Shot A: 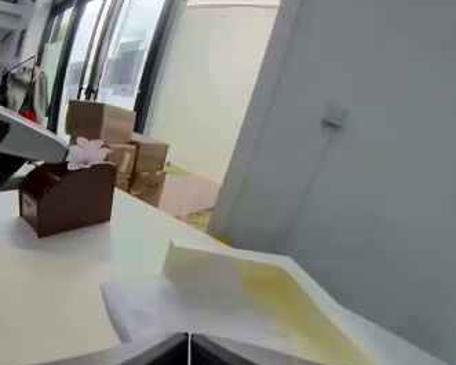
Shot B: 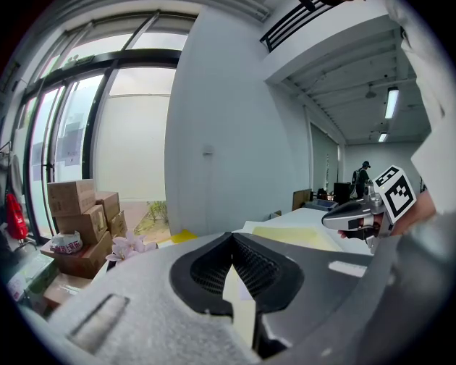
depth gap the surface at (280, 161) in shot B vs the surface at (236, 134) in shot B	0.31 metres.
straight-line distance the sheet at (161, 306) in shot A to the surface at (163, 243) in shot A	0.17 metres.
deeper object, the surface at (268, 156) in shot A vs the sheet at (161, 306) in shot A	The surface at (268, 156) in shot A.
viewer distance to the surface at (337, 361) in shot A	0.17 metres.
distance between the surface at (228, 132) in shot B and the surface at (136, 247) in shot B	1.09 metres.
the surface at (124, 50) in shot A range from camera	1.67 metres.
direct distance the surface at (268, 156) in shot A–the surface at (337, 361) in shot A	0.86 metres.
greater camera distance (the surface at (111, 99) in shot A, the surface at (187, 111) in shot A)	The surface at (111, 99) in shot A.
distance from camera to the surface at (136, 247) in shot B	0.15 metres.
